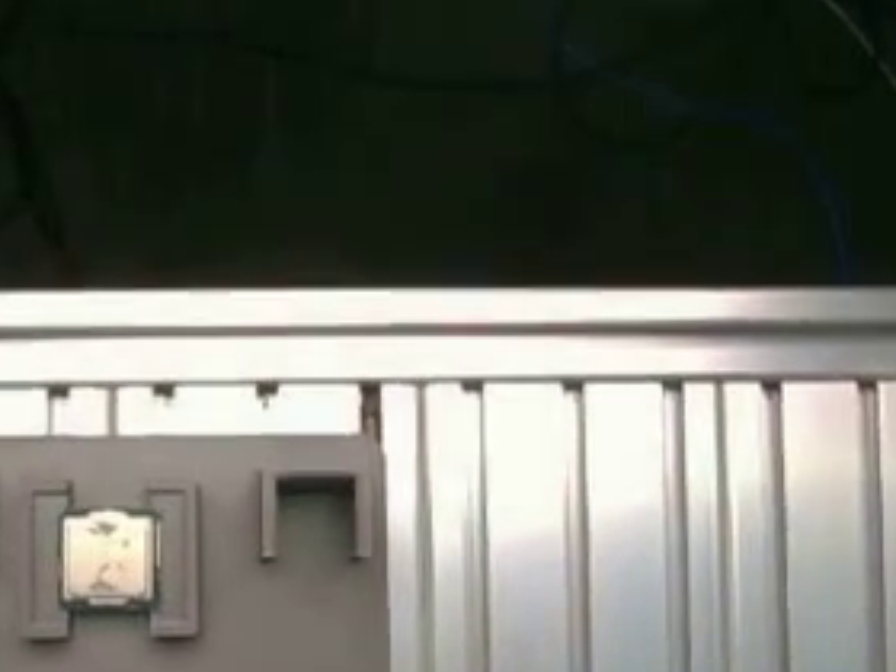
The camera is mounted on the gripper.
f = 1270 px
Question: What's the depth to the square silver processor chip?
Answer: 46.0 cm

Question: the square silver processor chip, width
Answer: 3.4 cm

